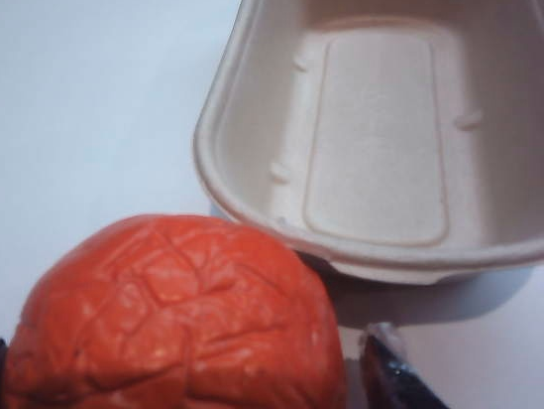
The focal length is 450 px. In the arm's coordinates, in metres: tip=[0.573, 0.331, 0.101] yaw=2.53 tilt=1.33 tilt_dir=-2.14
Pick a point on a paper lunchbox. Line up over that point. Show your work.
Paper lunchbox: at (384, 112)
Where the gripper would land: (190, 344)
Offset right in the image ≈ 0.066 m
Offset up in the image ≈ 0.116 m
Image right, in the arm's axes = (cos(yaw), sin(yaw)) = (cos(2.53), sin(2.53)) = (-0.819, 0.574)
Image up, in the arm's axes = (-sin(yaw), cos(yaw)) = (-0.574, -0.819)
Move = offset right · image right + offset up · image up = 0.066 · (-0.819, 0.574) + 0.116 · (-0.574, -0.819) = (-0.121, -0.057) m
Target = tip + move = (0.573, 0.331) + (-0.121, -0.057) = (0.452, 0.274) m
Distance to move = √((-0.121)² + (-0.057)²) = 0.134 m
Lined up before moving (within 0.02 m)? 0.134 ≥ 0.02, so no
